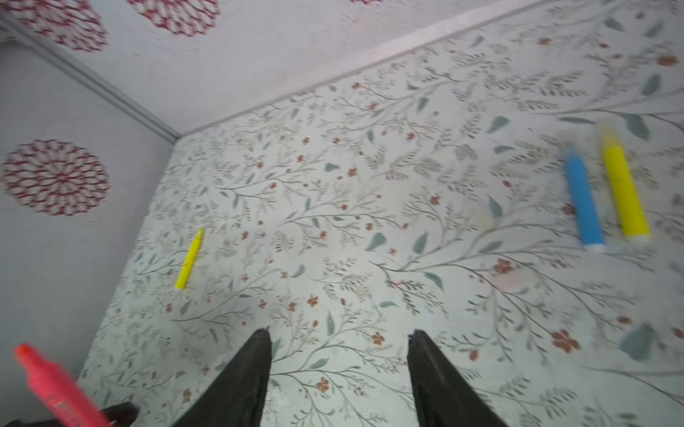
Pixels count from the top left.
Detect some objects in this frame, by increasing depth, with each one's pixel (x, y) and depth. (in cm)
- blue marker: [591, 232], 23.4 cm
- yellow marker: [186, 268], 48.0 cm

